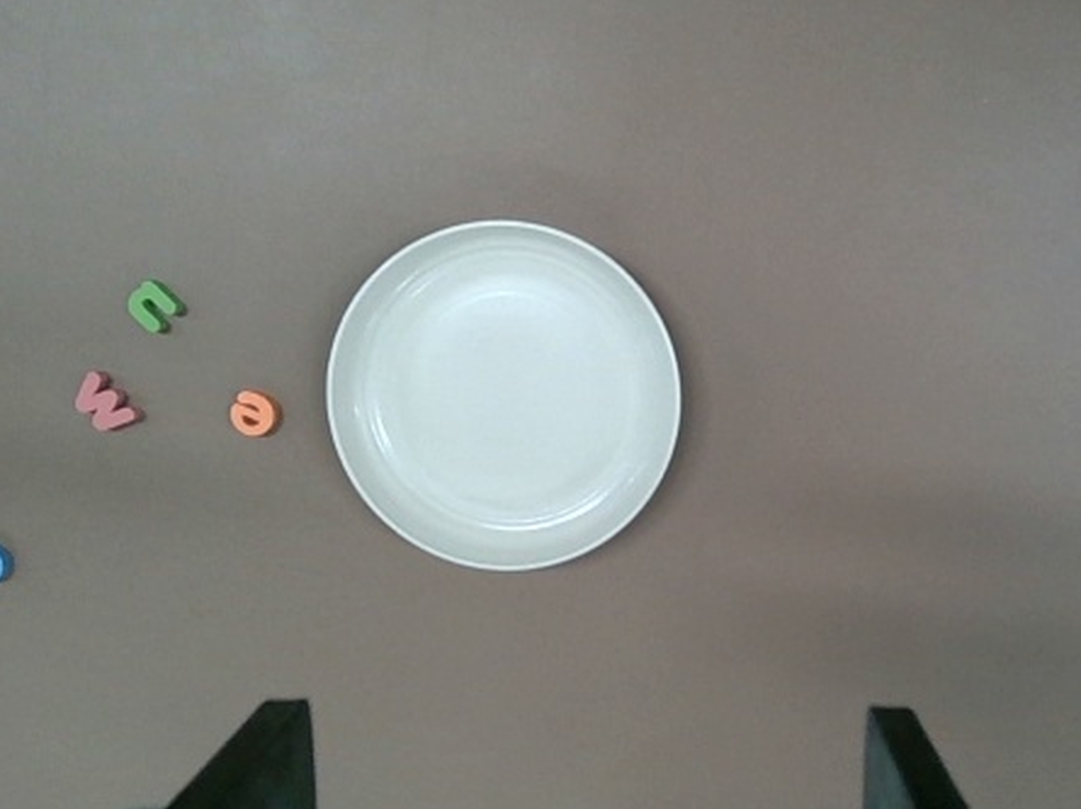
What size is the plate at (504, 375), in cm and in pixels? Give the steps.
Real span ~ 19.7 cm
Edge pixels: (329, 395), (678, 395)
Apparent span = 678 - 329 = 349 px
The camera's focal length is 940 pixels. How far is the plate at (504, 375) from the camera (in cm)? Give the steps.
Depth = focal length * real span / apparent span = 940 * 19.7 / 349 = 53.1 cm
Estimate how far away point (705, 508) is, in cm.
55.9
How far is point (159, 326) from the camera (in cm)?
54.2
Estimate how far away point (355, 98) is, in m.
0.526
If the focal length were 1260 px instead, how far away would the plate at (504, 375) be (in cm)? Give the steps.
Depth = focal length * real span / apparent span = 1260 * 19.7 / 349 = 71.1 cm
